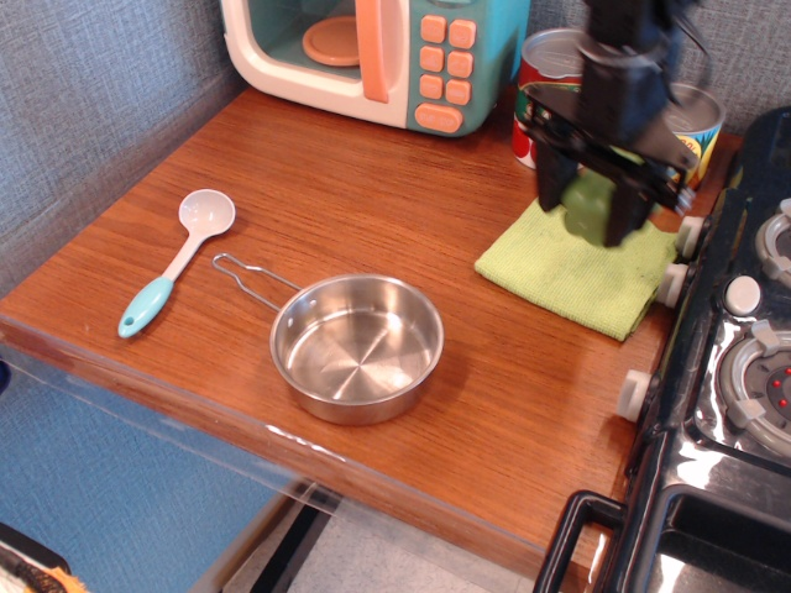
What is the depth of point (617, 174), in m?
0.392
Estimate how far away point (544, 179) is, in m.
0.422
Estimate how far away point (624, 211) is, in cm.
38.9
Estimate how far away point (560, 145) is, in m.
0.408
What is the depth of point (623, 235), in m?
0.402
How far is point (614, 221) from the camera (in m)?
0.399
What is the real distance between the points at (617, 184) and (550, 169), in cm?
4.4
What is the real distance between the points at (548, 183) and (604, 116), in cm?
6.1
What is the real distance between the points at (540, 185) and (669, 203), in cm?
7.7
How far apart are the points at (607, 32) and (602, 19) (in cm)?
0.7
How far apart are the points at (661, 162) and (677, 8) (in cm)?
7.6
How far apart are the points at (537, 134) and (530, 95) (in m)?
0.021
